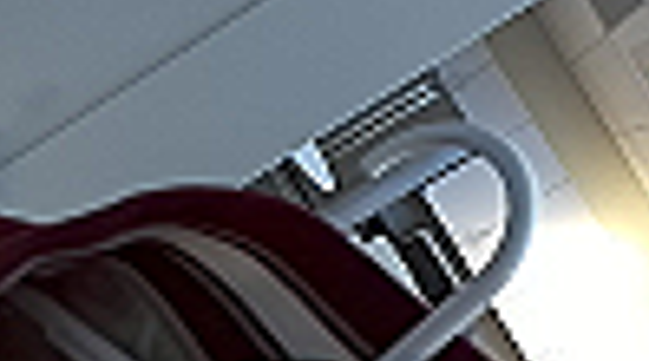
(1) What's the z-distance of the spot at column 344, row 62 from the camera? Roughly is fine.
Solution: About 47 centimeters.
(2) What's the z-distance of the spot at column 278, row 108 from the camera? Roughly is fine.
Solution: About 49 centimeters.
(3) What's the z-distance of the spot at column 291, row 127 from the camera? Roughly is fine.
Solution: About 49 centimeters.
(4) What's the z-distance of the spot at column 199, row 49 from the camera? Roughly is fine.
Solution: About 47 centimeters.
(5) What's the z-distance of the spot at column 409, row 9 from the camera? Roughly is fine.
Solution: About 45 centimeters.
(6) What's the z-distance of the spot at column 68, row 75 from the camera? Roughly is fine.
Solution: About 49 centimeters.
